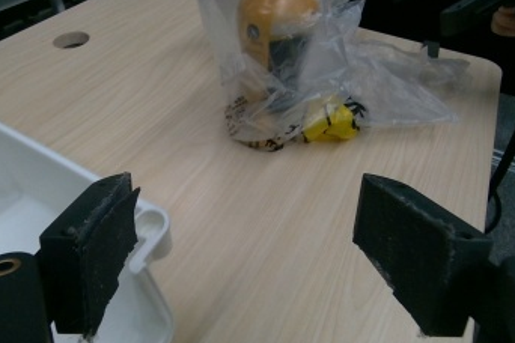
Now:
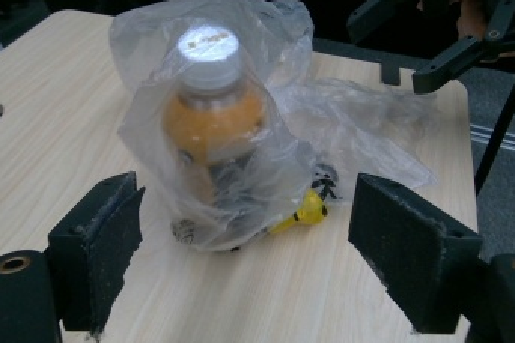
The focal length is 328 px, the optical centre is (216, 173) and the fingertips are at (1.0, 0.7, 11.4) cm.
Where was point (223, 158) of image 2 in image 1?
[283, 33]
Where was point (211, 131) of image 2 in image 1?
[278, 6]
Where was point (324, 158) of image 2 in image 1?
[358, 98]
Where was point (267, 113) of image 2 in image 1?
[321, 0]
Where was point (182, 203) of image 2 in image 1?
[242, 76]
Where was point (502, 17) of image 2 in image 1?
out of view
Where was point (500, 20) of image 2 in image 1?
out of view
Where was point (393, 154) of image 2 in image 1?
[422, 96]
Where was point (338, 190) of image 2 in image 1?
[367, 117]
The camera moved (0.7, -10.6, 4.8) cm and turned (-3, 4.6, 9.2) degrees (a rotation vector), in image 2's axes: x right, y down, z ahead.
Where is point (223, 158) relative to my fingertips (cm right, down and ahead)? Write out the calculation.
Match in image 1: (283, 33)
Lens distortion: small
With the camera's turn undone = (283, 33) rotated by (3, -4.6, -9.2) degrees = (233, 7)
Shift in y = 7 - 158 = -151 px
Pixels from centre = 7 - 173 = -166 px
Depth = (focal length × move down - pixels from centre × move ahead) / shift = (328 × (-10.6) - (-166) × 4.8) / (-151) = (-3476.8 - (-796.8)) / (-151) = -2680 / (-151) = 17.7 cm
Right of the camera = (x - centre x) × depth / focal length = (223 - 216) × 17.7 / 328 = 0.4 cm
Down from the camera = (y - centre y) × depth / focal length = (158 - 173) × 17.7 / 328 = -0.8 cm
Offset = (right, down, depth) - fingertips = (0.4, -0.8, 17.7) - (1.0, 0.7, 11.4) = (-0.6, -1.5, 6.3) cm
Between the fingers? no
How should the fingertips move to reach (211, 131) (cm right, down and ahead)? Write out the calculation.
Match in image 1: (278, 6)
Lens distortion: small
With the camera's turn undone = (278, 6) rotated by (3, -4.6, -9.2) degrees = (223, -21)
Shift in y = -21 - 131 = -152 px
Pixels from centre = -21 - 173 = -194 px
Depth = (focal length × move down - pixels from centre × move ahead) / shift = (328 × (-10.6) - (-194) × 4.8) / (-152) = (-3476.8 - (-931.2)) / (-152) = -2545.6 / (-152) = 16.7 cm
Right of the camera = (x - centre x) × depth / focal length = (211 - 216) × 16.7 / 328 = -0.3 cm
Down from the camera = (y - centre y) × depth / focal length = (131 - 173) × 16.7 / 328 = -2.1 cm
Offset = (right, down, depth) - fingertips = (-0.3, -2.1, 16.7) - (1.0, 0.7, 11.4) = (-1.3, -2.8, 5.3) cm
Between the fingers? no
